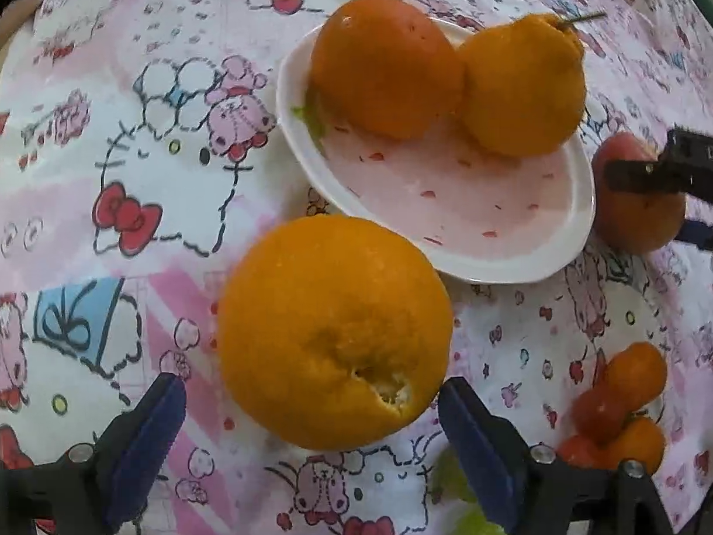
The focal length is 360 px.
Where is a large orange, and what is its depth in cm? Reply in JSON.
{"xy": [335, 320], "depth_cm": 8.8}
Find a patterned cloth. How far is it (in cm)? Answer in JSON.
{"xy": [131, 159], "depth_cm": 16.7}
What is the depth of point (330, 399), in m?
0.088
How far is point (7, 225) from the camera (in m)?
0.151
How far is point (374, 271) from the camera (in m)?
0.092
